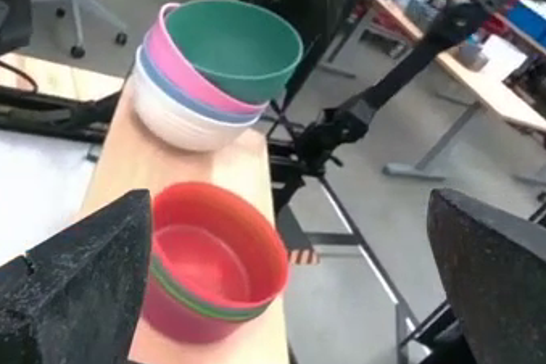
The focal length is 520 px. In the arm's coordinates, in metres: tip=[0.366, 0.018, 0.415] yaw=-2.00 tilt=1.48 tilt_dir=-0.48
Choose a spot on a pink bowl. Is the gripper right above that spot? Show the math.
Pink bowl: pixel (198, 87)
Going straight down, the gripper lands: below the picture
Gap right in the picture ~ 0.009 m
Gap up in the picture ~ 0.386 m
Picture right, in the arm's axes = (cos(yaw), sin(yaw)) = (cos(-2.00), sin(-2.00)) = (-0.416, -0.909)
Picture up, in the arm's axes = (-sin(yaw), cos(yaw)) = (0.909, -0.416)
Move = gap right * picture right + gap up * picture up = 0.009 * (-0.416, -0.909) + 0.386 * (0.909, -0.416) = (0.347, -0.169) m
Goal = tip + move = (0.366, 0.018) + (0.347, -0.169) = (0.713, -0.151) m
Length of the move = sqrt(0.347**2 + (-0.169)**2) = 0.386 m
Lined up (within 0.02 m)? 0.386 >= 0.02, so no
